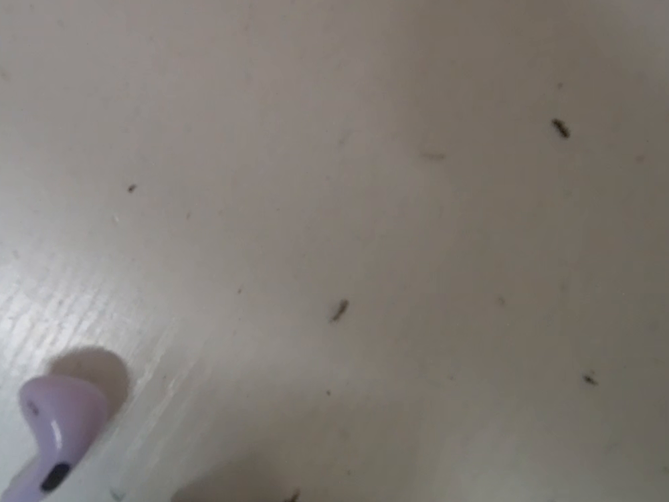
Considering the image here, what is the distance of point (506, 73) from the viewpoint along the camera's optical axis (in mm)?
96

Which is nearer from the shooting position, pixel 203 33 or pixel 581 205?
pixel 203 33

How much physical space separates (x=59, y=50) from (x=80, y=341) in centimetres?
5.1

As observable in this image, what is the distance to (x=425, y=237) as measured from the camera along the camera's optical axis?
96 millimetres

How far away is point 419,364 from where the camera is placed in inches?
3.90

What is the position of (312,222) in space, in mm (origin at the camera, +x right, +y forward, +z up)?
(-5, 90, 5)

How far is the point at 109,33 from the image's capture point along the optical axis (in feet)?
0.25

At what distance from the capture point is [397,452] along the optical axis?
10.0 centimetres

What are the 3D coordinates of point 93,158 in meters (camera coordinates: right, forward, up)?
(-0.045, 0.077, 0.016)

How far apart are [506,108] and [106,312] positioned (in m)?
0.09

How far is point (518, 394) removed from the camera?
0.10 m

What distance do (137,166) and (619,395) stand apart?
109 millimetres

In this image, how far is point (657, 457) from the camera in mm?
115

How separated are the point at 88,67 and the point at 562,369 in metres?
0.11

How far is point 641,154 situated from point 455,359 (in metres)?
0.05

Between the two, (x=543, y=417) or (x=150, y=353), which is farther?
(x=543, y=417)

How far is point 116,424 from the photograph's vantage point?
3.30 inches

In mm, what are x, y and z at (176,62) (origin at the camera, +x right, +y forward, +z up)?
(-29, 80, 32)

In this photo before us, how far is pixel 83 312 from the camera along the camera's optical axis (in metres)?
0.08

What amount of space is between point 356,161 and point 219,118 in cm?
2.7
